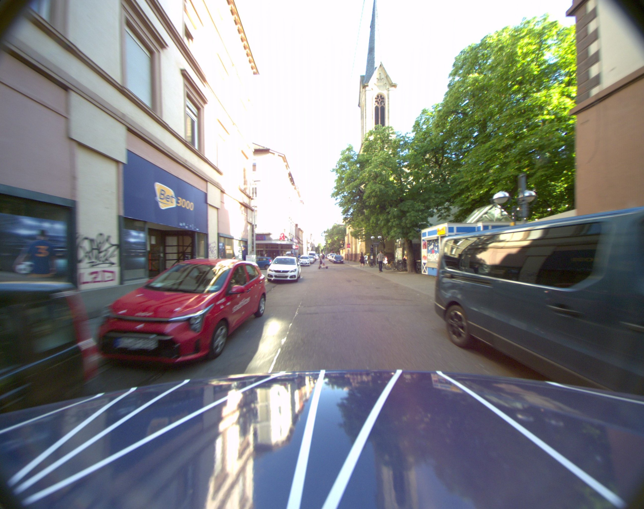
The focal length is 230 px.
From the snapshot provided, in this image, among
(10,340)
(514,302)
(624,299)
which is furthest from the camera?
(514,302)

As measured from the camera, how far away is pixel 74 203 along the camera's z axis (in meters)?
4.90

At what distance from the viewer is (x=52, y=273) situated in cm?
451

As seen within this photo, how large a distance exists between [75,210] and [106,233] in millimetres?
815

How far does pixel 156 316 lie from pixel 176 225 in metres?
6.27

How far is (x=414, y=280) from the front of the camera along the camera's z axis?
1367 cm

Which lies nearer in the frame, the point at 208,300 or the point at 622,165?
the point at 208,300

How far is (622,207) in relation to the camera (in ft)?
15.9

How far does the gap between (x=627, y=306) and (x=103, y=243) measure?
857 cm

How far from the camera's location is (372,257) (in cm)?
3007

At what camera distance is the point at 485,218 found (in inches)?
568

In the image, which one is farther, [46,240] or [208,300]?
[46,240]

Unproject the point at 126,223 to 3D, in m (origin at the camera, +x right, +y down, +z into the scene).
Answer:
(-5.31, -0.91, 6.09)

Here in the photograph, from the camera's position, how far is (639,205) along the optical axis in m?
4.59

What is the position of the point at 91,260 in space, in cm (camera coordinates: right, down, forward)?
(-536, 8, 522)

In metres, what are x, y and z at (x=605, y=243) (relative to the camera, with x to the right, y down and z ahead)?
(2.30, -0.11, 1.85)

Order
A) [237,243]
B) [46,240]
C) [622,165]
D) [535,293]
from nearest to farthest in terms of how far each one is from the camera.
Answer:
[535,293] < [46,240] < [622,165] < [237,243]

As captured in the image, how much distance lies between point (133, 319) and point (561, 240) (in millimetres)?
5101

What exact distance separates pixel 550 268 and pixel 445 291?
147cm

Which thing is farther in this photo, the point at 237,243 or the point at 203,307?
the point at 237,243

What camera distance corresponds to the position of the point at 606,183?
5.12 meters

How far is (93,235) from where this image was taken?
208 inches

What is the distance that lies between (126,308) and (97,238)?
346cm
